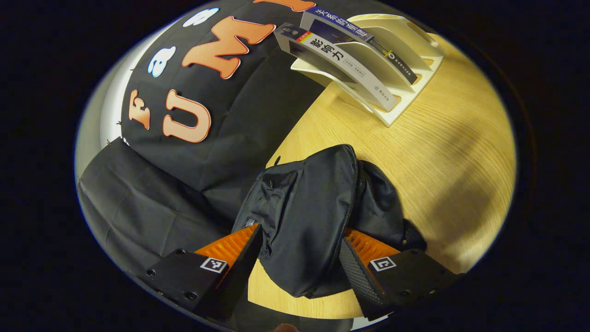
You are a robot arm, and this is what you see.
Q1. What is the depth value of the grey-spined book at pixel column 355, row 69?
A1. Around 6.4 in.

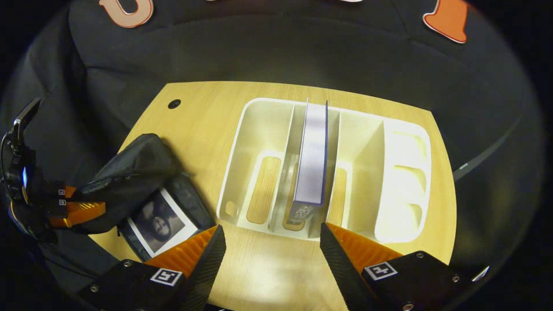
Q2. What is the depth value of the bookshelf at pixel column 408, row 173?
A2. Around 9.9 in.

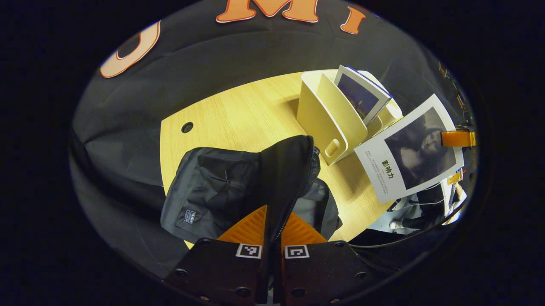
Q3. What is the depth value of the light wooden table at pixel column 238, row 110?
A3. Around 19.7 in.

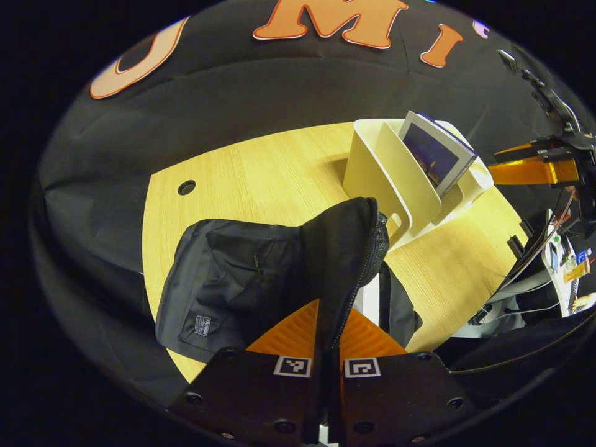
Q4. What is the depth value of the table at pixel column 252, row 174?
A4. Around 20.8 in.

